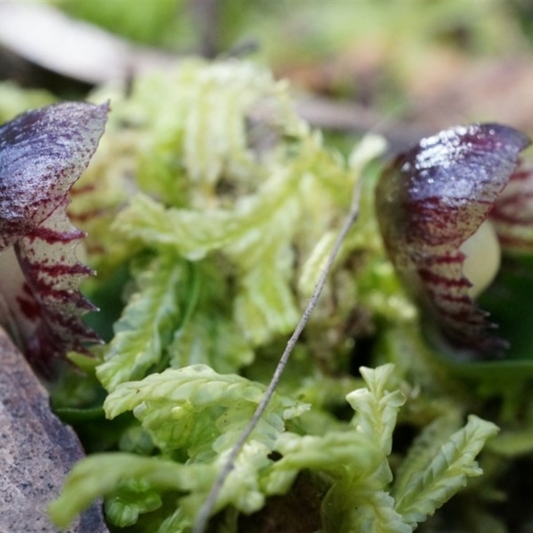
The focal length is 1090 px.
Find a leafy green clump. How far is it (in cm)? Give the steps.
Position in the image: (234, 314)
Edges: (167, 74), (317, 527)
Size in the image = √((317 − 167)² + (527 − 74)²) = 477 px
Real size ≈ 3.2 cm
Depth = focal length × real size / size in the image = 1090 × 3.2 / 477 = 7.3 cm
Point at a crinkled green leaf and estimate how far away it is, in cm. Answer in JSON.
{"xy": [144, 323], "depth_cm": 6.9}
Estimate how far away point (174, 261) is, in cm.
7.4
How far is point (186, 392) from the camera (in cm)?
5.9
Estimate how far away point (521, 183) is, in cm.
7.3
